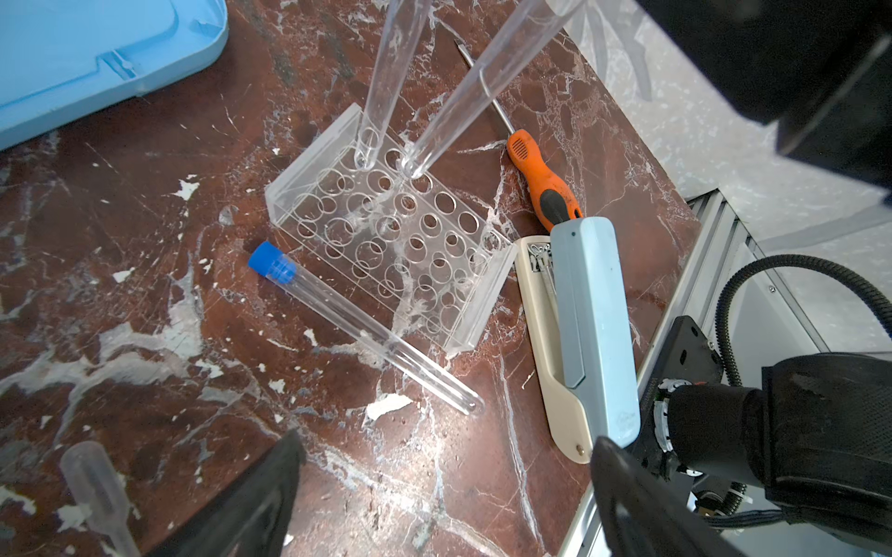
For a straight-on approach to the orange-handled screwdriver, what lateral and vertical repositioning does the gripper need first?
Right by 3.6 inches, up by 1.0 inches
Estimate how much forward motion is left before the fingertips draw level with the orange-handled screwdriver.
7.3 inches
